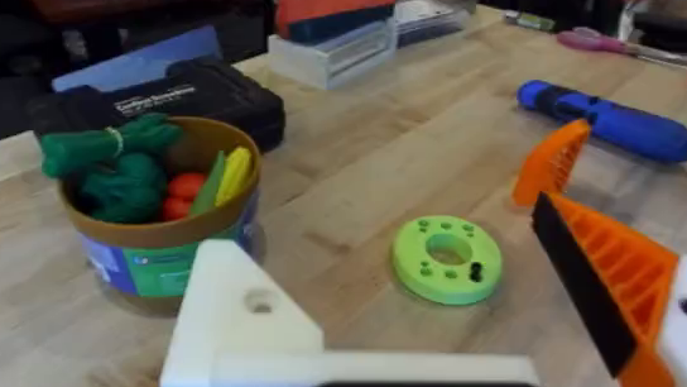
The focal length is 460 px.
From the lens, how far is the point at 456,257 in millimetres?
401

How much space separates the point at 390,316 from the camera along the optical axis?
352mm

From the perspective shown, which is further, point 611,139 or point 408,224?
point 611,139

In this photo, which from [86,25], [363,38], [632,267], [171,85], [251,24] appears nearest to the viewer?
[632,267]

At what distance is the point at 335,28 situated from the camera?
658 millimetres

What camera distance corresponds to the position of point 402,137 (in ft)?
1.839

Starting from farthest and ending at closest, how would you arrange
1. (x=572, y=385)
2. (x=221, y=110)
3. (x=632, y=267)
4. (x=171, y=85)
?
(x=171, y=85) > (x=221, y=110) > (x=572, y=385) > (x=632, y=267)

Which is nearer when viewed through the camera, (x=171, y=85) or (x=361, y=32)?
(x=171, y=85)

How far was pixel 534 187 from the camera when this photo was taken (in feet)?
1.497

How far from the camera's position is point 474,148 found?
54.7 centimetres

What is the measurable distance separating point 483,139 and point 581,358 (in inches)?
11.52

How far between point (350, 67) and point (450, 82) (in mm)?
149

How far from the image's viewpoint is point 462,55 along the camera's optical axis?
77.3 cm

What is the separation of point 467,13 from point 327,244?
0.645 m

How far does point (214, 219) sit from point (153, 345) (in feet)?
0.355

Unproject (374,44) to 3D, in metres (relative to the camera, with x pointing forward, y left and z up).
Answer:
(0.720, -0.048, 0.232)

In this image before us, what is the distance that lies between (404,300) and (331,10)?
0.444 m

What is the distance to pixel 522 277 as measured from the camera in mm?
392

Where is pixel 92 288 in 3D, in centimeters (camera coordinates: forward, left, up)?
(35.6, 19.9, -7.6)

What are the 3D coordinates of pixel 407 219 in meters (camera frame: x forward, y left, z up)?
(0.443, -0.061, -0.025)

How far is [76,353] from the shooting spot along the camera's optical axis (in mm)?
312

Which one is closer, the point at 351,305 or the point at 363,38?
the point at 351,305

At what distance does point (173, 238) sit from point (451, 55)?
620 mm
